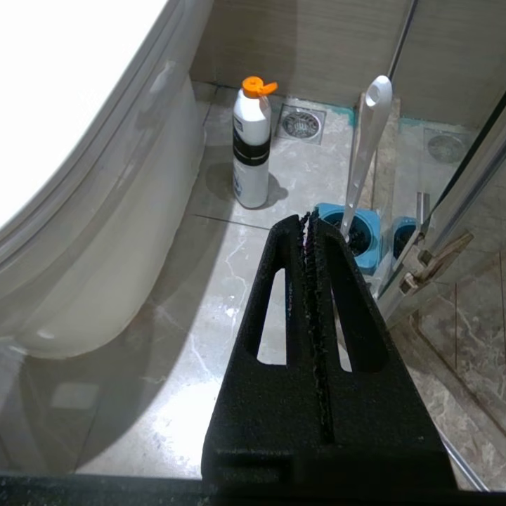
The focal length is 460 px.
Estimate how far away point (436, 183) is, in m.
0.440
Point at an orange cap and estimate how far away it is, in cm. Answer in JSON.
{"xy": [254, 88], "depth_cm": 65.3}
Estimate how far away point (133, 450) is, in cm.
63.1
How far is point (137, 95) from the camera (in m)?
0.442
